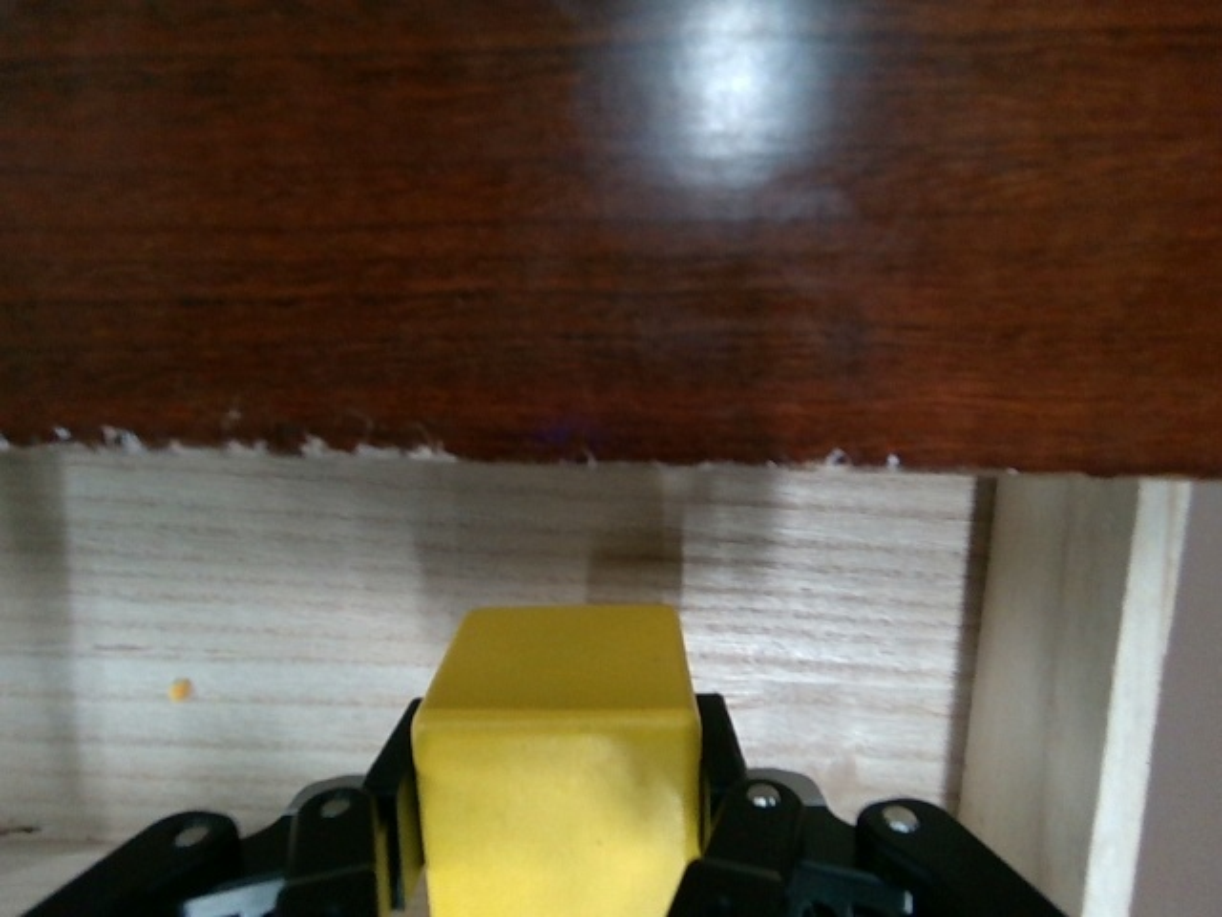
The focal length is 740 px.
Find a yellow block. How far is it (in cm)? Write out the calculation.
Position in the image: (558, 721)
Edge pixels: (415, 761), (697, 761)
Apparent size = 697 - 415 = 282 px
Physical size: about 4.8 cm
Depth = focal length * physical size / apparent size = 740 * 4.8 / 282 = 12.6 cm
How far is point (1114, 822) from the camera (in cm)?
14.4
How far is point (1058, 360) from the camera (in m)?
0.097
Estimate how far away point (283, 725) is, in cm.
19.9
